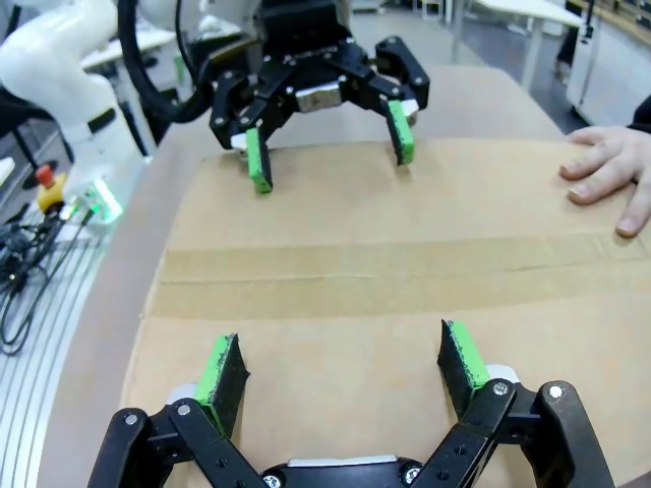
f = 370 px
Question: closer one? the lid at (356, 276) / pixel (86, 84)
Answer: the lid at (356, 276)

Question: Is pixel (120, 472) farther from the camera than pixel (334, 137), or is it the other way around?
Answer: pixel (334, 137)

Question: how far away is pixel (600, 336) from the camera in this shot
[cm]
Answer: 14.9 centimeters

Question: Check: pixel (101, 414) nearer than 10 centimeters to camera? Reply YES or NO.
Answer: NO

